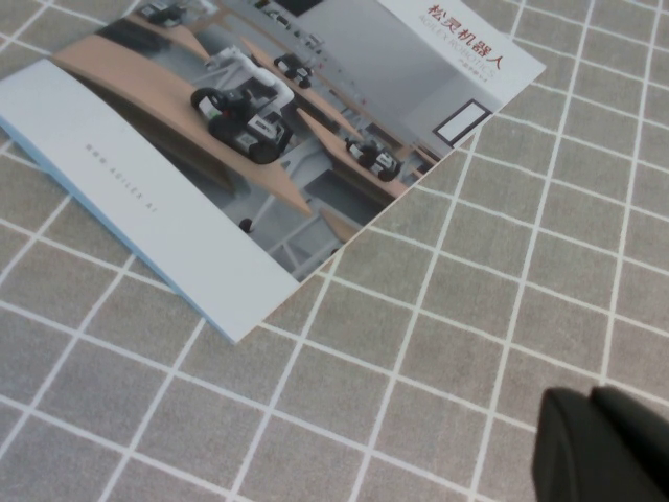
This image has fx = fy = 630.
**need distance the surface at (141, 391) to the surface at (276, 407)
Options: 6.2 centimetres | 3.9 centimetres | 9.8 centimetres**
6.2 centimetres

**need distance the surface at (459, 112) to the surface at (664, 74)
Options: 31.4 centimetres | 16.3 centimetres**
16.3 centimetres

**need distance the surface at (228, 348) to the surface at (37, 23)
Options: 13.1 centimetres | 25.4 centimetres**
25.4 centimetres

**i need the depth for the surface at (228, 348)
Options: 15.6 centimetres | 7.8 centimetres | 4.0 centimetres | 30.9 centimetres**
30.9 centimetres

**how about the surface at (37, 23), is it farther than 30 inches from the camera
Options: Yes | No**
No

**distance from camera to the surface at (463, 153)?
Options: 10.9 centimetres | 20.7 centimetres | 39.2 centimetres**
39.2 centimetres

